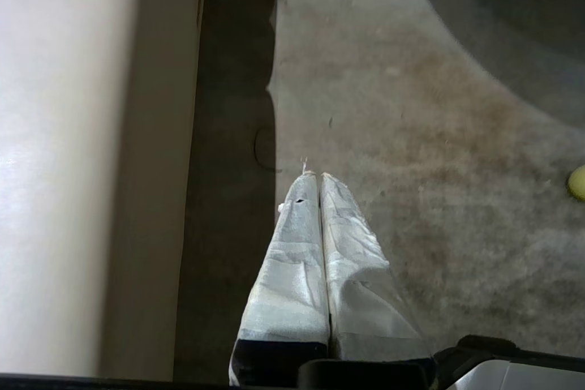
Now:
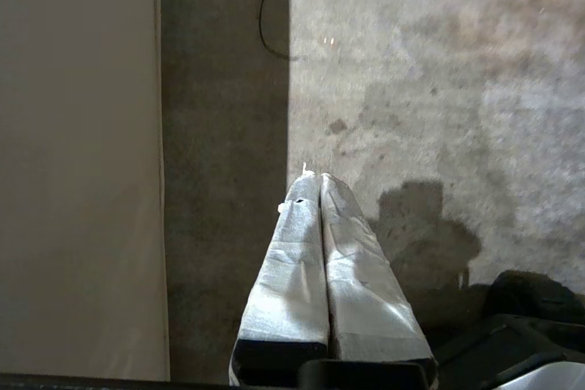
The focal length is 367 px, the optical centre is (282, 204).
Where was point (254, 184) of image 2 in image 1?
[247, 264]
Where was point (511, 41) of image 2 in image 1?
[430, 161]
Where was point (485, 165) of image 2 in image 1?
[429, 248]
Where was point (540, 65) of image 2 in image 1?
[453, 176]
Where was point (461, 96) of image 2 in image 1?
[402, 197]
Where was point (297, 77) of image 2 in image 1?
[281, 183]
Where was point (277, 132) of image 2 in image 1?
[266, 223]
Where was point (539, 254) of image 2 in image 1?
[487, 322]
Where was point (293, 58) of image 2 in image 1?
[278, 170]
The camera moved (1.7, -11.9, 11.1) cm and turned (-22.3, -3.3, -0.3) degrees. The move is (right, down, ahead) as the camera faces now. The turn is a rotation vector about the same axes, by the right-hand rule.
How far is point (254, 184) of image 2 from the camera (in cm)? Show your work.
Same point in image 1: (247, 264)
Lens distortion: small
Corrected for the turn = (247, 264) rotated by (22.3, 3.3, 0.3) degrees = (268, 119)
Parallax in y = 119 − 184 = -65 px
Pixels from centre = 119 − 204 = -85 px
Depth = (focal length × move down − pixels from centre × move ahead) / parallax = (367 × (-11.9) − (-85) × 11.1) / (-65) = (-4367.3 − (-943.5)) / (-65) = -3423.8 / (-65) = 52.7 cm
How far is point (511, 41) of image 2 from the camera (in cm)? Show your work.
Same point in image 1: (430, 161)
Lens distortion: small
Corrected for the turn = (430, 161) rotated by (22.3, 3.3, 0.3) degrees = (479, -2)
Parallax in y = -2 − 41 = -43 px
Pixels from centre = -2 − 204 = -206 px
Depth = (focal length × move down − pixels from centre × move ahead) / parallax = (367 × (-11.9) − (-206) × 11.1) / (-43) = (-4367.3 − (-2286.6)) / (-43) = -2080.7 / (-43) = 48.4 cm
